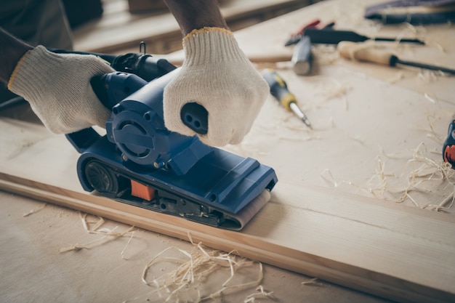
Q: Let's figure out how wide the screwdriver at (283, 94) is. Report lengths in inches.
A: 1.1 in
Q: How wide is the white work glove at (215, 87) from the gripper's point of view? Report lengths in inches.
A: 5.0 in
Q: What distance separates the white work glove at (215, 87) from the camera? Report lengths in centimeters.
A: 84.2 cm
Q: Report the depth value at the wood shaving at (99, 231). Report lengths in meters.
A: 0.984 m
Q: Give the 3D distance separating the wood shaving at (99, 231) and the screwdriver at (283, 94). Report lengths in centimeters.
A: 43.2 cm
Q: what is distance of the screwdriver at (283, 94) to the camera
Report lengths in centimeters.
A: 122.5 cm
